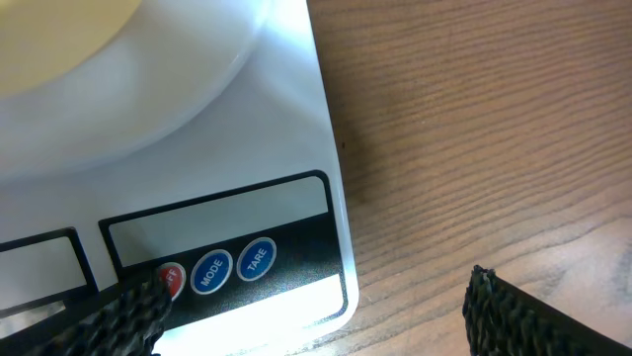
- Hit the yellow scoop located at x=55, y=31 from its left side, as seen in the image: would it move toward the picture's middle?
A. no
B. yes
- B
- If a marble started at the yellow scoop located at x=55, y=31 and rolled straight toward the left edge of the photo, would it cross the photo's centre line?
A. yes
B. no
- B
